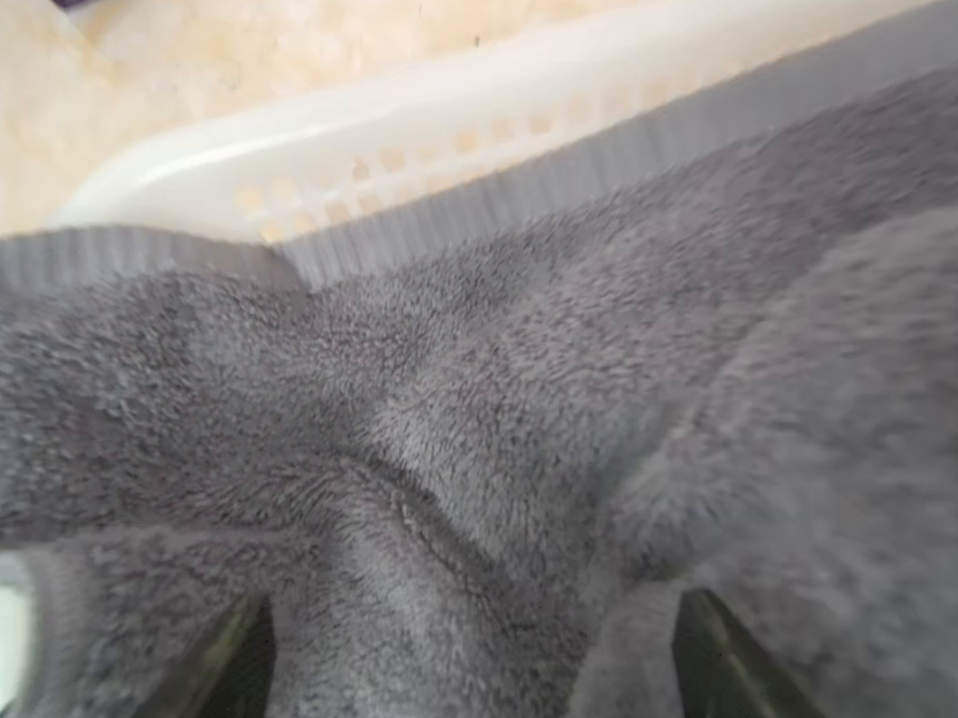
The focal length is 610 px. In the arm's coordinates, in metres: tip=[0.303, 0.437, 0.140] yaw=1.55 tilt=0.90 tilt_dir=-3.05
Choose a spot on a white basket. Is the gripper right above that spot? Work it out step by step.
White basket: at (375, 146)
Going straight down, the gripper lands at: (501, 622)
Offset right in the image ≈ -0.030 m
Offset up in the image ≈ 0.105 m
Image right, in the arm's axes = (cos(yaw), sin(yaw)) = (cos(1.55), sin(1.55)) = (0.021, 1.000)
Image up, in the arm's axes = (-sin(yaw), cos(yaw)) = (-1.000, 0.021)
Move = offset right * image right + offset up * image up = -0.030 * (0.021, 1.000) + 0.105 * (-1.000, 0.021) = (-0.106, -0.028) m
Goal = tip + move = (0.303, 0.437) + (-0.106, -0.028) = (0.197, 0.409) m
Length of the move = sqrt((-0.106)^2 + (-0.028)^2) = 0.110 m
Lined up (within 0.02 m)? 0.110 >= 0.02, so no
